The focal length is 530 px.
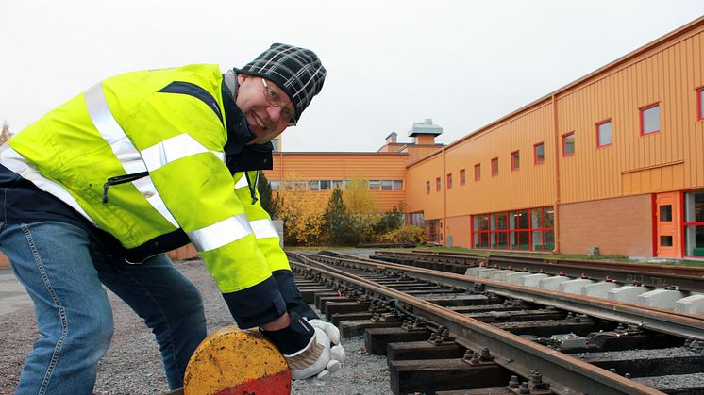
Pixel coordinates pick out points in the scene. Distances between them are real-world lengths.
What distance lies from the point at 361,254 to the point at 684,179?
46.4 feet

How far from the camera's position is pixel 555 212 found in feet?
73.5

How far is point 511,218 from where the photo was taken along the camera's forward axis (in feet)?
88.5

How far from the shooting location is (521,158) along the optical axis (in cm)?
2589

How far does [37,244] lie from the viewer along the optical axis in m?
1.84

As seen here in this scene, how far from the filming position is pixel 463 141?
33188 millimetres

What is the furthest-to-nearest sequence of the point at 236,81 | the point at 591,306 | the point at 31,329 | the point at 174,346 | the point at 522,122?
the point at 522,122 → the point at 31,329 → the point at 591,306 → the point at 174,346 → the point at 236,81

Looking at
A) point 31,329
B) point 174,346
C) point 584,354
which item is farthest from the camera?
point 31,329

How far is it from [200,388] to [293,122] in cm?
114

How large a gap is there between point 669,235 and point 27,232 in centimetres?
1850

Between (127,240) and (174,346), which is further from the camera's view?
(174,346)

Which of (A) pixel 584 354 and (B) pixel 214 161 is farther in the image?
(A) pixel 584 354

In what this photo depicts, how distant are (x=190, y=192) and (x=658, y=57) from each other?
62.5ft

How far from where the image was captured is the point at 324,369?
2.03 meters

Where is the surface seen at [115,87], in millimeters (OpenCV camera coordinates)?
(-848, -396, 1900)

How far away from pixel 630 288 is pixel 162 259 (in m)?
5.33

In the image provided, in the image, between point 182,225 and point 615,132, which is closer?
point 182,225

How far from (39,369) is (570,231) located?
72.4 feet

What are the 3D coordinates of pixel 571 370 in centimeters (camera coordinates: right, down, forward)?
(115, 91, 278)

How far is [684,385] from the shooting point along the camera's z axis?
9.54 feet

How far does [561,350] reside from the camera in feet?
11.4

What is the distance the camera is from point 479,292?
650 centimetres

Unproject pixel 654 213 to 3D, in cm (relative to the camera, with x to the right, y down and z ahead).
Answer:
(990, 53, 1734)
